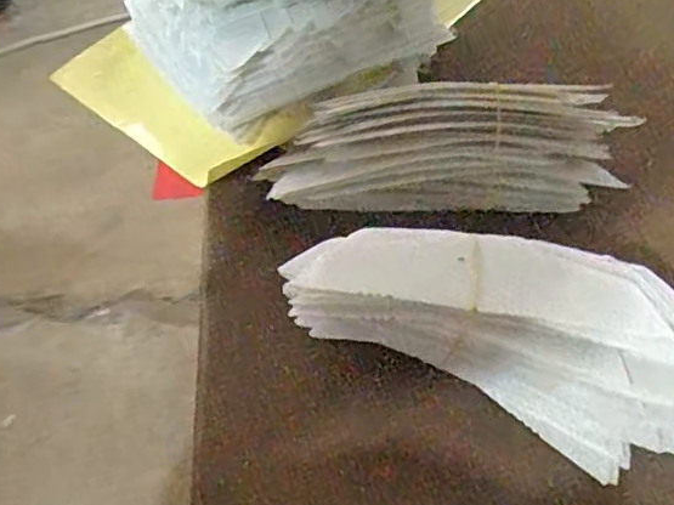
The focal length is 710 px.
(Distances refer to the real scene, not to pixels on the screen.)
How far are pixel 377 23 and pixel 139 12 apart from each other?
0.204 m

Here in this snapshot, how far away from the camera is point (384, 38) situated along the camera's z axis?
497 millimetres

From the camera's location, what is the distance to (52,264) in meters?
1.442

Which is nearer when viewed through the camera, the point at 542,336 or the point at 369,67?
the point at 542,336

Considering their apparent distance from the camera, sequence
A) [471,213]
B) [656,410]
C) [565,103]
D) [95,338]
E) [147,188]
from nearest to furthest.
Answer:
[656,410]
[565,103]
[471,213]
[95,338]
[147,188]

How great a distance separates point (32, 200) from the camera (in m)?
1.488

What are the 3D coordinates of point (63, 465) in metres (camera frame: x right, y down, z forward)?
(-0.424, 0.329, 1.140)

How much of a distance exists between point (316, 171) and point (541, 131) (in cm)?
14.8

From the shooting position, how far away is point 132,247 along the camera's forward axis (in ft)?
4.666

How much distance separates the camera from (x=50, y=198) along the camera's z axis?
1.494m

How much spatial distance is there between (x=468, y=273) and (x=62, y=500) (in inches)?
36.17

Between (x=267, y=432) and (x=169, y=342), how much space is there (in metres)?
0.889

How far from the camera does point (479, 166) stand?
1.506 feet

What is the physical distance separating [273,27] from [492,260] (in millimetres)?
224

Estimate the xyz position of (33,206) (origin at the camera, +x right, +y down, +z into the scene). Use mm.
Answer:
(-628, -96, 1487)

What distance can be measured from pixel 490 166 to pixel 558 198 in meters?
0.051

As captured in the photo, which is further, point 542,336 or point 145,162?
point 145,162

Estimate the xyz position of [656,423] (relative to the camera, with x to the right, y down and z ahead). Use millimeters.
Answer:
(159, 84, 355)

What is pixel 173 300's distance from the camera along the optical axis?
1.330 meters

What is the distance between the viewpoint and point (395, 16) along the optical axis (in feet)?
1.623

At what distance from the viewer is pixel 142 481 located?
3.540 feet

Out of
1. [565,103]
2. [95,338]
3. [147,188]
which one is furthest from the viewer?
[147,188]

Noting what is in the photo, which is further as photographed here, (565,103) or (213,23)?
(213,23)
